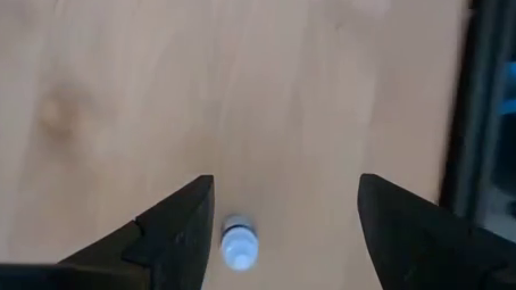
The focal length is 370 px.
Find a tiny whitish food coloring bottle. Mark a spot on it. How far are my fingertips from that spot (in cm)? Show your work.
Where the fingertips would meet: pixel (276, 190), depth ≈ 11.0 cm
Tiny whitish food coloring bottle: pixel (238, 242), depth ≈ 18.5 cm
Ahead = object depth - fingertip depth = 18.5 - 11.0 = 7.5 cm
Right of the fingertips ≈ -1.2 cm
Down from the fingertips ≈ 4.0 cm
Distance = √(ahead² + right² + down²) = √(7.5² + (-1.2)² + 4.0²) = 8.6 cm
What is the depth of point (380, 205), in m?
0.08
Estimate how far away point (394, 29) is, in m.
0.24
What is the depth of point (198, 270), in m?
0.09
